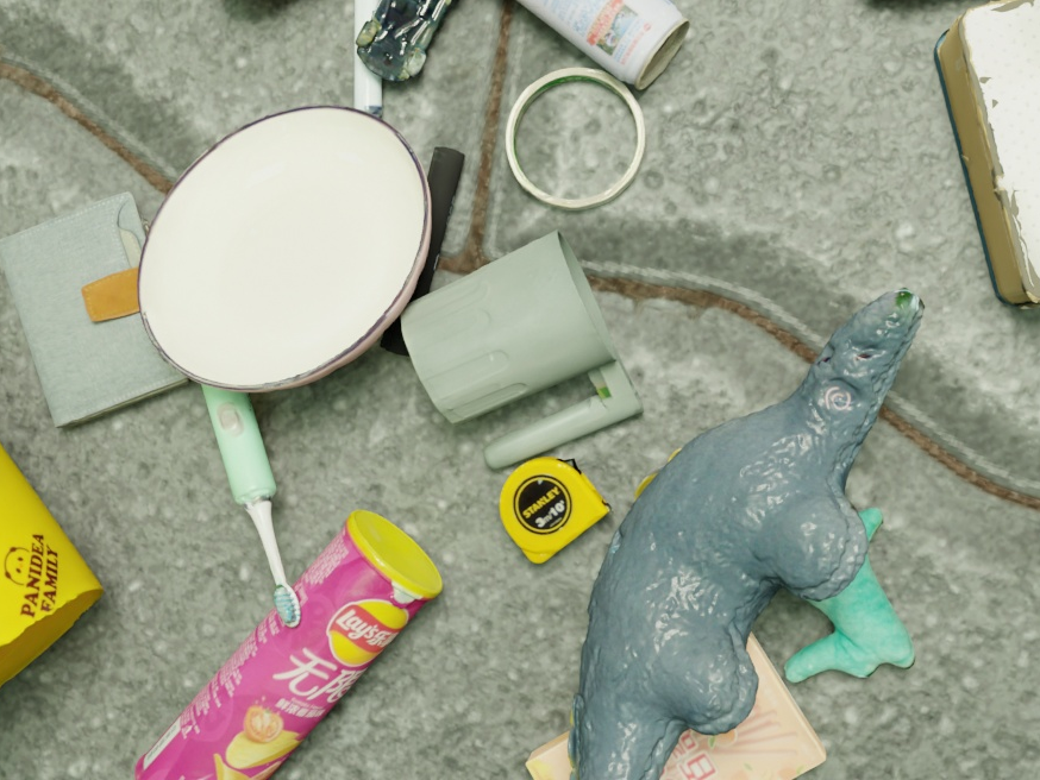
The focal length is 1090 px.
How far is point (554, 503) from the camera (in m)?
0.645
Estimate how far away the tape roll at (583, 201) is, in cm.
66.7
